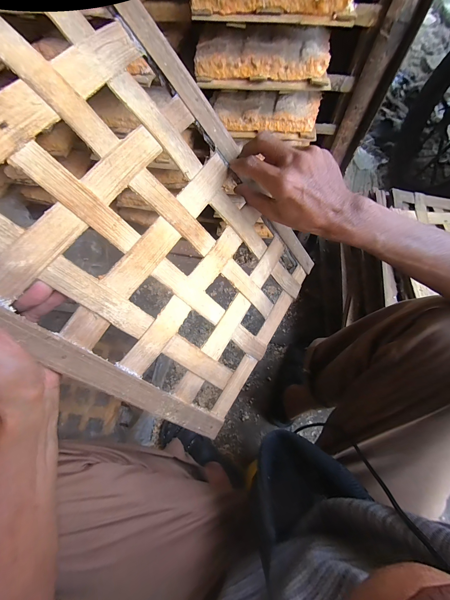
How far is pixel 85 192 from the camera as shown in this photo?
0.22 meters

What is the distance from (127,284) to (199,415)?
0.20 metres

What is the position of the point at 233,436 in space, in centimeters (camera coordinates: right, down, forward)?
(2.6, 40.1, 68.1)

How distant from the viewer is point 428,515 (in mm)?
322

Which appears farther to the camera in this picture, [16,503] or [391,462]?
[391,462]

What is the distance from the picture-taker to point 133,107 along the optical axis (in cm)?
23.5

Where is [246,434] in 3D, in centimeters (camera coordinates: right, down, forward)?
(6.4, 39.9, 68.8)

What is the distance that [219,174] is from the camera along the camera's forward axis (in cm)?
30.0

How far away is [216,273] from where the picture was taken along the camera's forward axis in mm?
307

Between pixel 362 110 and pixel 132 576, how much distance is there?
2.723ft

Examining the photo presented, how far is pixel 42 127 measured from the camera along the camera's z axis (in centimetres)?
19.6

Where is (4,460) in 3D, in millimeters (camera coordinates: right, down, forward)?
(-176, 128, 185)

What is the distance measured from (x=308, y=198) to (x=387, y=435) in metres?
0.35

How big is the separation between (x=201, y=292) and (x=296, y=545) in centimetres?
34.5

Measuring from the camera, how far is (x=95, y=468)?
0.32m

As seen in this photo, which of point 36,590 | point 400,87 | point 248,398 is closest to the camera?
point 36,590

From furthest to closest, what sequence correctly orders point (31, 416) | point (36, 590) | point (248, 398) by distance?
point (248, 398)
point (36, 590)
point (31, 416)

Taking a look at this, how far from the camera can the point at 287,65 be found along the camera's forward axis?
0.37 m

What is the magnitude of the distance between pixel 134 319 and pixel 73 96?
8.26 inches

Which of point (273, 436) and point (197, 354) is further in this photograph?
point (273, 436)

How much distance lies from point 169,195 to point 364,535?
1.423 feet

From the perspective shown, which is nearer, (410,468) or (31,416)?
(31,416)

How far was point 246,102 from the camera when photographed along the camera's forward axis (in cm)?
47.6
